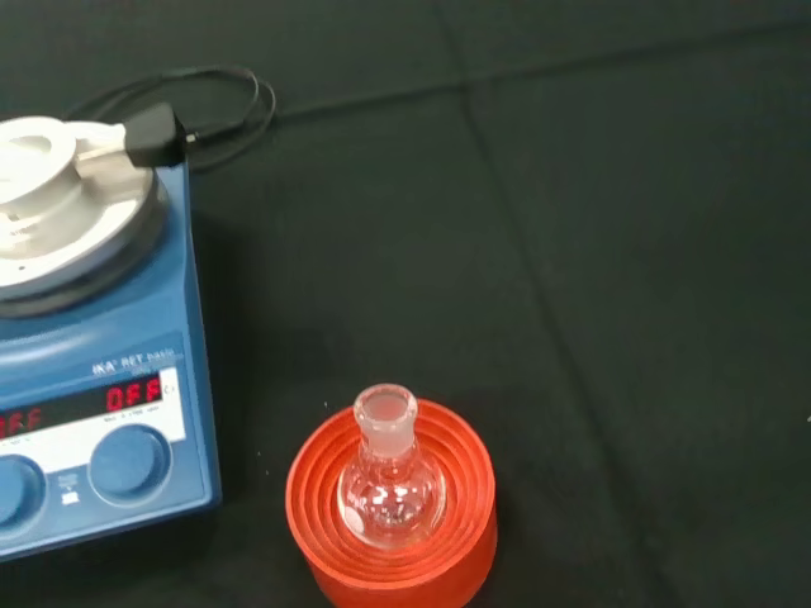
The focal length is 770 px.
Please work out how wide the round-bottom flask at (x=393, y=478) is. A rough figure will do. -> 4 cm.
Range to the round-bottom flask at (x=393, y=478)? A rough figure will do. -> 34 cm.
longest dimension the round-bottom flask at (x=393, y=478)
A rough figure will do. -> 8 cm.
